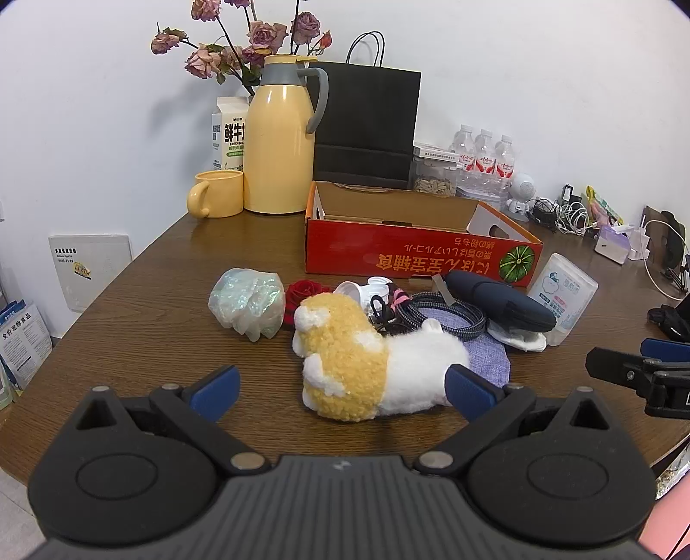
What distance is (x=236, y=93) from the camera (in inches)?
27.26

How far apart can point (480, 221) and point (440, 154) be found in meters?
0.19

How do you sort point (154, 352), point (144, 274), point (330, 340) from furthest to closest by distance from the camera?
point (144, 274) → point (154, 352) → point (330, 340)

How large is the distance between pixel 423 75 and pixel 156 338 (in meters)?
0.83

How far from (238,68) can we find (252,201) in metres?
0.34

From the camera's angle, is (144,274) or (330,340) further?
(144,274)

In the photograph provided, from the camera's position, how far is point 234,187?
556mm

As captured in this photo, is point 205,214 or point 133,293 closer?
point 133,293

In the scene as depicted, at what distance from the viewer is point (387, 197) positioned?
576 millimetres

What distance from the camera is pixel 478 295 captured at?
11.76 inches

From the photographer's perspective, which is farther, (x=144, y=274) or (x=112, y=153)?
(x=112, y=153)

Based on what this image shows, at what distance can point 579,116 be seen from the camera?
70.4 centimetres

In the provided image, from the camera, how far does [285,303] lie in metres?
0.27

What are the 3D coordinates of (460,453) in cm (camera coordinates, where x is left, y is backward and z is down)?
(-2.7, -6.2, 3.8)

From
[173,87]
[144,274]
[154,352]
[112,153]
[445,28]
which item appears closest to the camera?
[154,352]

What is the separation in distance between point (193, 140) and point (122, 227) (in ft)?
1.25

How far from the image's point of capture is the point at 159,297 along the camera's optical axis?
0.32m

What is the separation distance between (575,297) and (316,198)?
0.41 m

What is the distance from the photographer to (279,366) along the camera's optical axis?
25.5 centimetres

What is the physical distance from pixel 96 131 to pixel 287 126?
71.0 centimetres

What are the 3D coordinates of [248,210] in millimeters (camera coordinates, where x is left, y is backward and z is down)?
(188, -610, -155)

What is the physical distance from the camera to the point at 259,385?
234 millimetres

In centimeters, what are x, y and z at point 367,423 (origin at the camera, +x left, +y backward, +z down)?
(-1.7, -21.2, 9.5)
